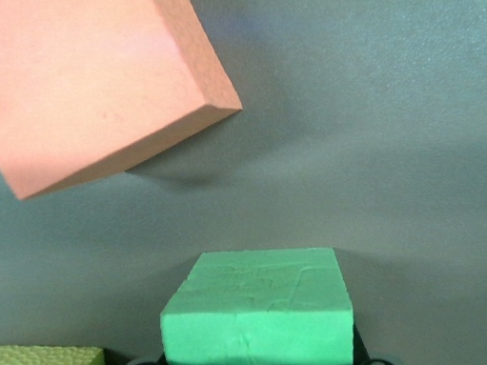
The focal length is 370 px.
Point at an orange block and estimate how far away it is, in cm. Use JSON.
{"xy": [105, 70], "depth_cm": 9.6}
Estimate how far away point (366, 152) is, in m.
0.157
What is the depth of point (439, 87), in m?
0.151
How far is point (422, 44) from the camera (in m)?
0.148
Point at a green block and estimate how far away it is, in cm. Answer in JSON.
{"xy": [257, 323], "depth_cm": 10.5}
